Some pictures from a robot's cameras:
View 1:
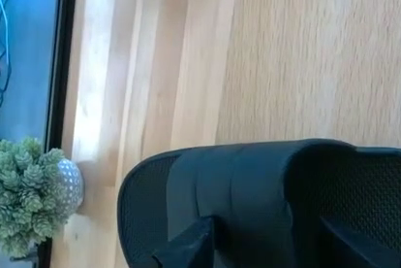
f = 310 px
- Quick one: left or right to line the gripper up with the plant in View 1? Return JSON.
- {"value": "left"}
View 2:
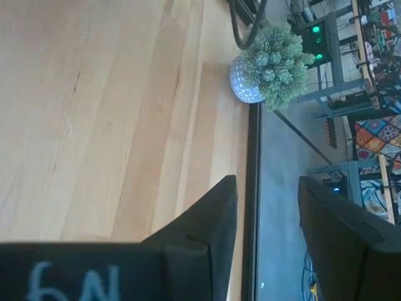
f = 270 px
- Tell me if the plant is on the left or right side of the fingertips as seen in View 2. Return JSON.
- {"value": "right"}
